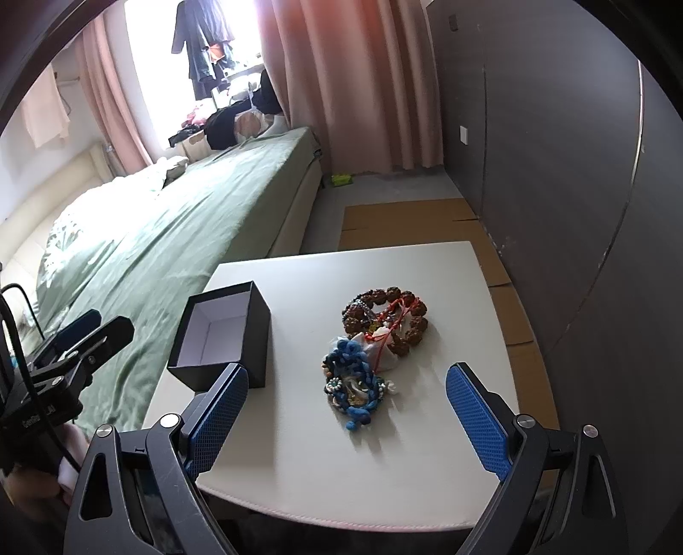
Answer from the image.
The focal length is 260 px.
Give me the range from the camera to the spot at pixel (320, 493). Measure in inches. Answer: Estimated at 6.9 inches.
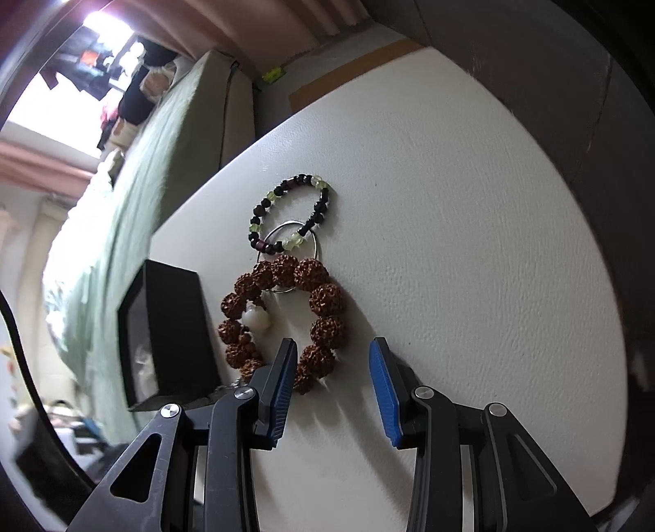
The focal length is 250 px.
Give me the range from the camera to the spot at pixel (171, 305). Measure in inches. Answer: Estimated at 6.8 inches.
